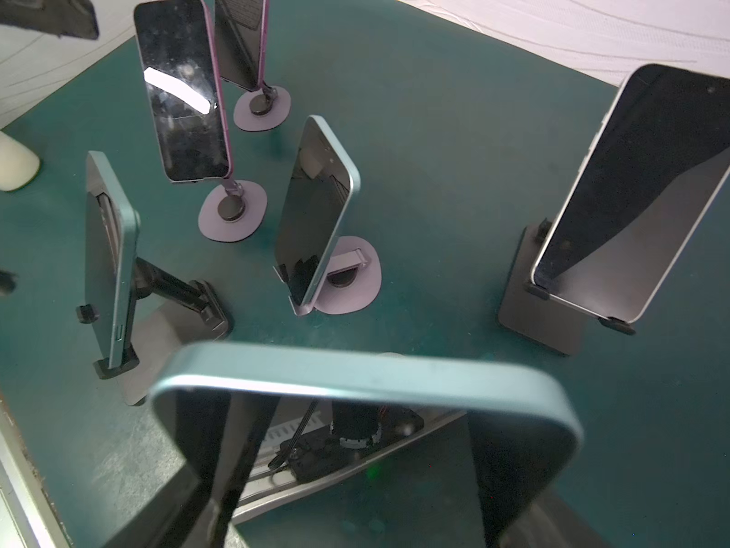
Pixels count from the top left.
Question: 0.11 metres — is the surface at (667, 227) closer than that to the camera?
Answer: No.

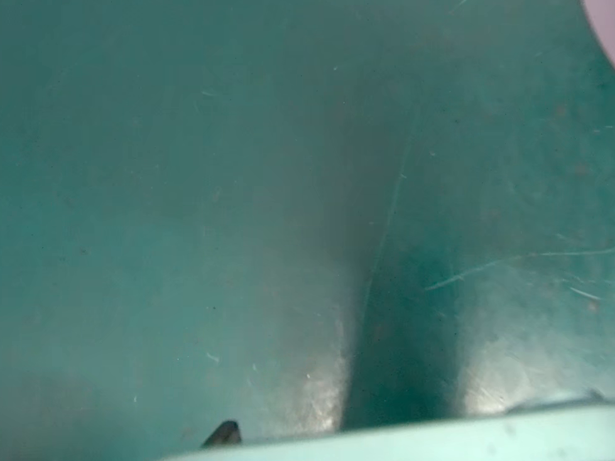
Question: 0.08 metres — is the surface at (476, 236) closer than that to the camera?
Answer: No.

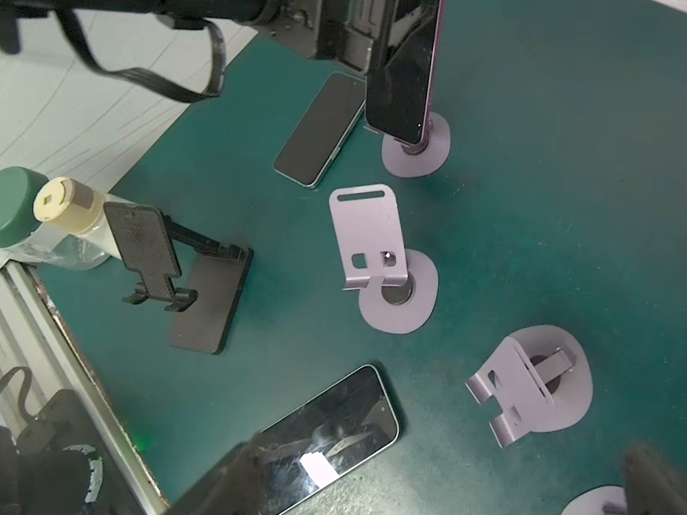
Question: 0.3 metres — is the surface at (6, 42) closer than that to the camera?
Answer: Yes.

